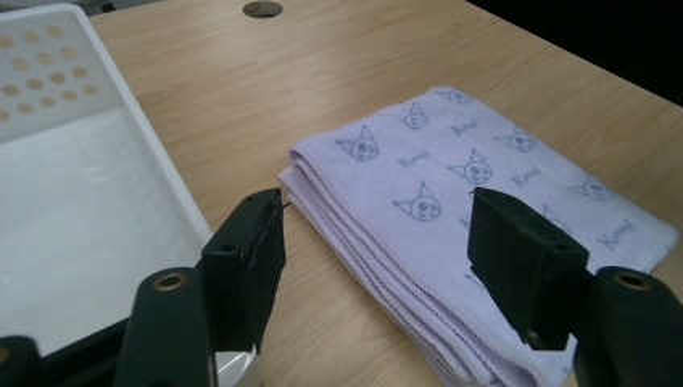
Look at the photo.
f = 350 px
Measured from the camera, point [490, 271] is 3.5 inches away.
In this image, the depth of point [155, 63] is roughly 13.7 inches.
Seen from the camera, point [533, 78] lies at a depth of 14.3 inches.
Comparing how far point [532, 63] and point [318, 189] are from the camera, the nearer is point [318, 189].
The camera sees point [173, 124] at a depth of 11.6 inches.
